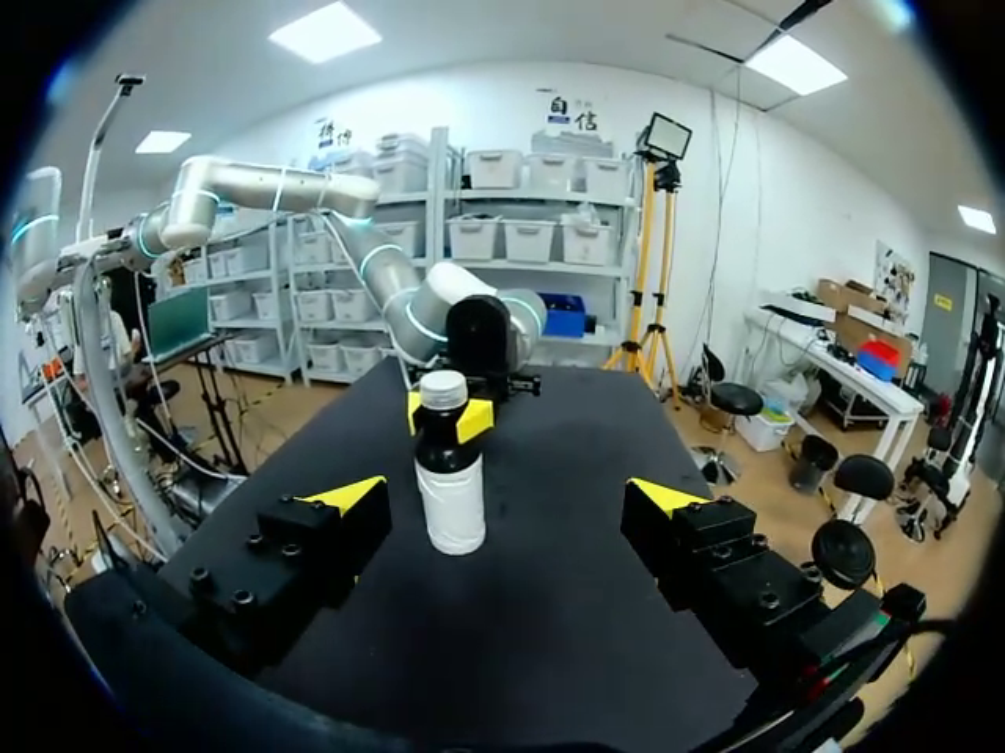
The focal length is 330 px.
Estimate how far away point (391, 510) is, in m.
0.371
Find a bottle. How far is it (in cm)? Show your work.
Pixel: (448, 466)
Edge pixels: (417, 465), (481, 460)
Size in the image = sqrt((481 - 417)^2 + (465 - 460)^2) = 64 px
True size ≈ 5.8 cm
Distance = focal length * true size / size in the image = 330 * 5.8 / 64 = 29.9 cm
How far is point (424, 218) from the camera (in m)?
2.013
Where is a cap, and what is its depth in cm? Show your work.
Pixel: (442, 388)
Edge pixels: (420, 390), (467, 390)
Size in the image = 467 - 420 = 47 px
True size ≈ 3.9 cm
Distance = focal length * true size / size in the image = 330 * 3.9 / 47 = 27.4 cm
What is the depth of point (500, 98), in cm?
183.9
